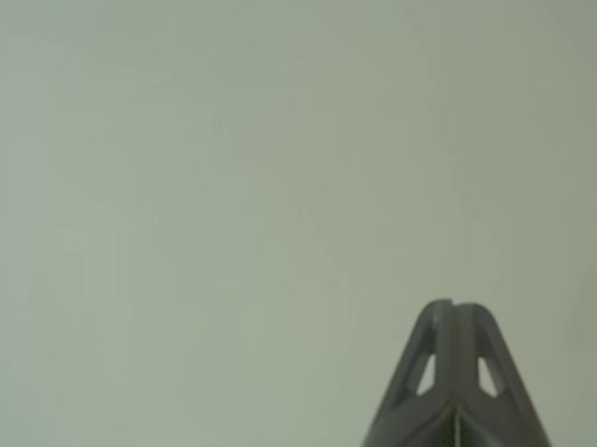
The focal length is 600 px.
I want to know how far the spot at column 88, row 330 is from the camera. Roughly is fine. The range from the camera to the spot at column 88, row 330 is 1004 mm.
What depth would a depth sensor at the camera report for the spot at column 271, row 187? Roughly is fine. Seen from the camera, the spot at column 271, row 187 lies at a depth of 869 mm.
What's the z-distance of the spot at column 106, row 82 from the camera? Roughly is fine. The distance from the camera to the spot at column 106, row 82 is 849 mm.
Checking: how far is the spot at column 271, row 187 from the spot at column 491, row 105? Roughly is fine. The Euclidean distance from the spot at column 271, row 187 to the spot at column 491, row 105 measures 327 mm.
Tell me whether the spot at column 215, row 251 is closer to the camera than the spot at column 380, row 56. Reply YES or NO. NO
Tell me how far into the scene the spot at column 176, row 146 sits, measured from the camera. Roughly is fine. The distance between the lens and the spot at column 176, row 146 is 869 mm.
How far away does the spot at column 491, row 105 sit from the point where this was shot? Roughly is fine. Along the camera's viewing axis, the spot at column 491, row 105 is 778 mm out.
